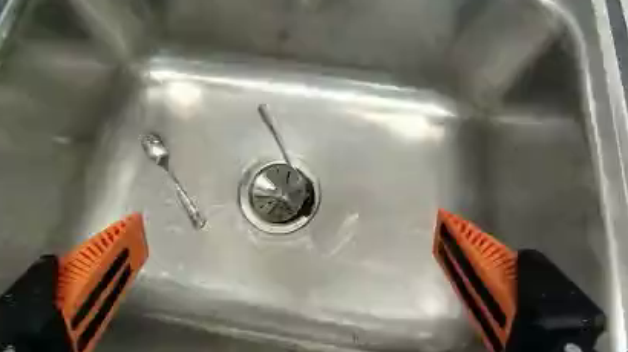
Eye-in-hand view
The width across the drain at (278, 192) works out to 11.1 cm.
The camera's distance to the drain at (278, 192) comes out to 51.3 cm.
